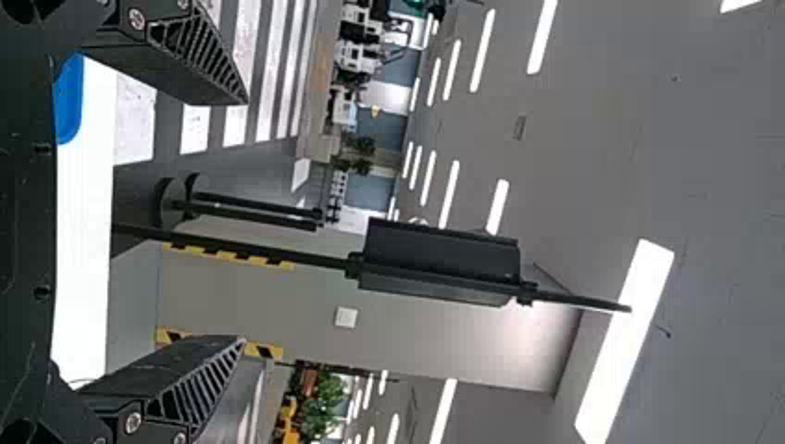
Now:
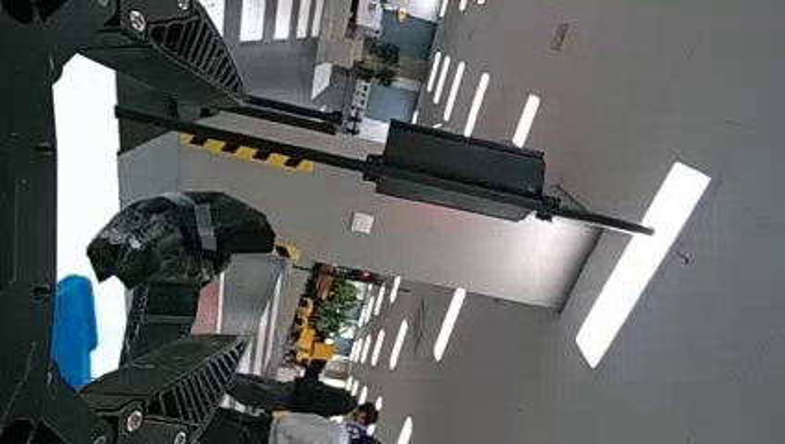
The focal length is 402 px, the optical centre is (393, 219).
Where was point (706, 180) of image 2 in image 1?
[670, 255]
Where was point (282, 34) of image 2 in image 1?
[263, 136]
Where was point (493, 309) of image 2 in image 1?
[487, 398]
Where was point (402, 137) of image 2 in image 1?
[381, 234]
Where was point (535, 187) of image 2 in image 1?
[513, 273]
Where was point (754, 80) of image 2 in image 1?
[693, 165]
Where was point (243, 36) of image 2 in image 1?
[226, 141]
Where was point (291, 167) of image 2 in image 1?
[273, 265]
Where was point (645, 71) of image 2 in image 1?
[599, 157]
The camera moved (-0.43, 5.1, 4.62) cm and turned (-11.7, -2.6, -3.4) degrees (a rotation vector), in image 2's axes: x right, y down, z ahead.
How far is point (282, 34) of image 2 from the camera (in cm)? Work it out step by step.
Match in image 1: (263, 136)
Lens distortion: small
Corrected for the turn = (263, 136) rotated by (11.7, 2.6, 3.4) degrees = (283, 40)
Parallax in y = 40 - 34 = 6 px, too small to triangulate
Depth ≈ 371.1 cm
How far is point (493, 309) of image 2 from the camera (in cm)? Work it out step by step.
Match in image 1: (487, 398)
Lens distortion: small
Corrected for the turn = (487, 398) rotated by (11.7, 2.6, 3.4) degrees = (492, 313)
Parallax in y = 313 - 309 = 4 px, too small to triangulate
Depth ≈ 394.9 cm
